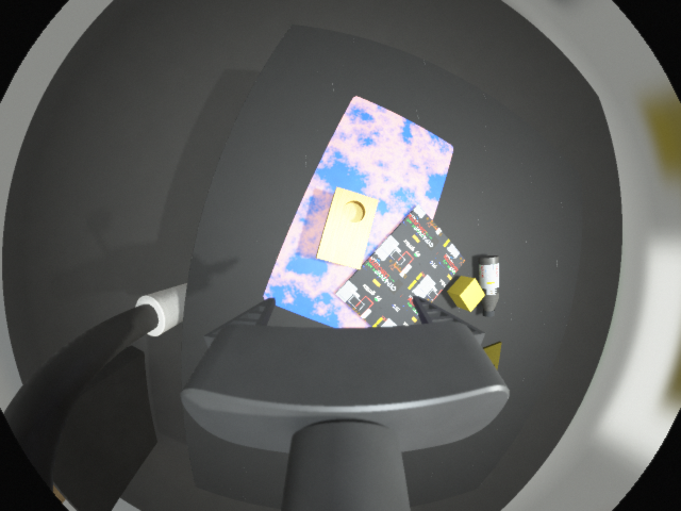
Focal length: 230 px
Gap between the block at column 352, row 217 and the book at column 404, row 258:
0.8 centimetres
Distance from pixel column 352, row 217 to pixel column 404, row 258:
13.0 centimetres
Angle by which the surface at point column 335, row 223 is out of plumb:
90 degrees
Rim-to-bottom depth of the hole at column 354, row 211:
2.0 centimetres
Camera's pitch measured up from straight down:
7 degrees
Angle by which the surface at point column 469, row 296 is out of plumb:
89 degrees
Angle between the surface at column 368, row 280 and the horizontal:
0 degrees
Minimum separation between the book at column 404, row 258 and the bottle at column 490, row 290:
3.7 centimetres
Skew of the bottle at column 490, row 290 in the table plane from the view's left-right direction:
84 degrees
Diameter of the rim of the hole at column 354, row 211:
3.7 centimetres
